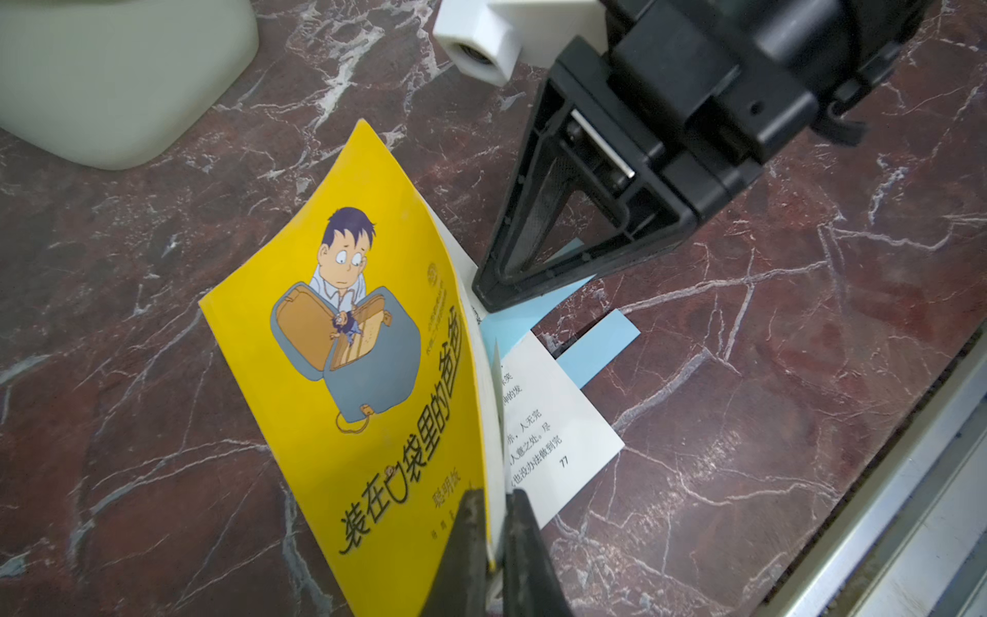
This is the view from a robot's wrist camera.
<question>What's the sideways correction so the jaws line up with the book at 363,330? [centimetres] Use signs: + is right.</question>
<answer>-7.1</answer>
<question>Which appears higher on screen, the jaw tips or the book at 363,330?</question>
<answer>the book at 363,330</answer>
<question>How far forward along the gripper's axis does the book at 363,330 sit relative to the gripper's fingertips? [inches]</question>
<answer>4.0</answer>
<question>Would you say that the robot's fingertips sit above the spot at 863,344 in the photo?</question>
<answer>no</answer>
